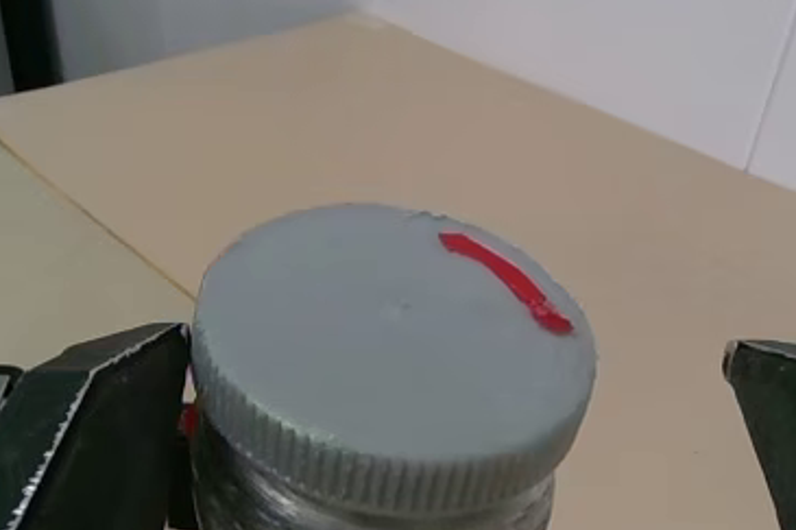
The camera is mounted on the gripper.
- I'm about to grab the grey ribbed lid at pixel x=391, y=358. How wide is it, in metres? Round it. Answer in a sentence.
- A gripper closing on the grey ribbed lid at pixel x=391, y=358 needs an opening of about 0.04 metres.
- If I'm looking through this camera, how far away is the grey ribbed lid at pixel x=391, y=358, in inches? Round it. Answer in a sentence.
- In camera coordinates, the grey ribbed lid at pixel x=391, y=358 has a depth of 3 inches.
